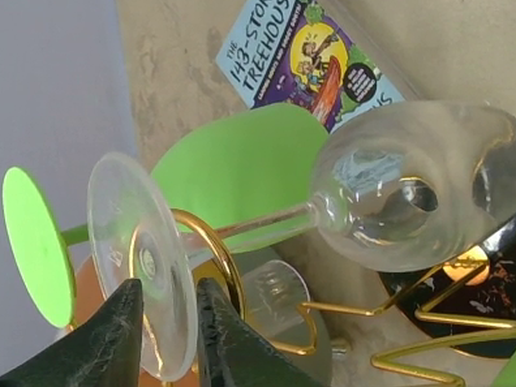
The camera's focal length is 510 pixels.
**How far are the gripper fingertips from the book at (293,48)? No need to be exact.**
35 cm

